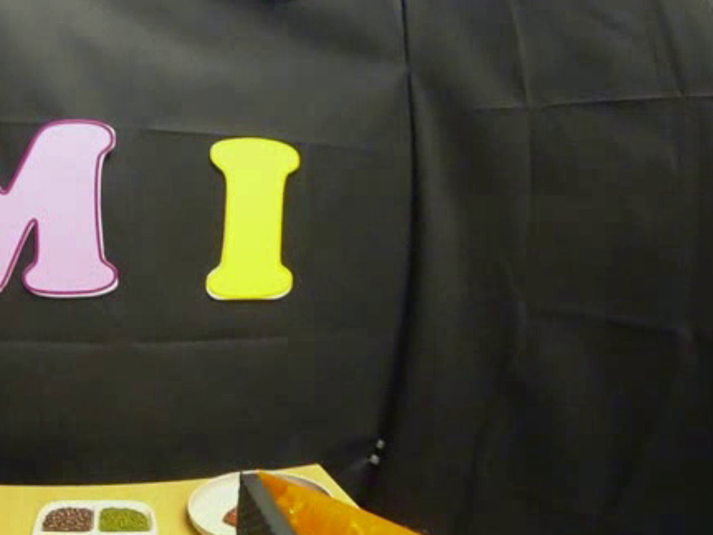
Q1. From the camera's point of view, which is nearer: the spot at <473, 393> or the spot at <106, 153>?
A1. the spot at <106, 153>

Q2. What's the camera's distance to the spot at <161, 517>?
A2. 24.2 inches

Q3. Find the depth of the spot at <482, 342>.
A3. 38.5 inches

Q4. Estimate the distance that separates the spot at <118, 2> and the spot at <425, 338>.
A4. 36.2 inches

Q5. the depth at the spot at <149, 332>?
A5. 31.9 inches

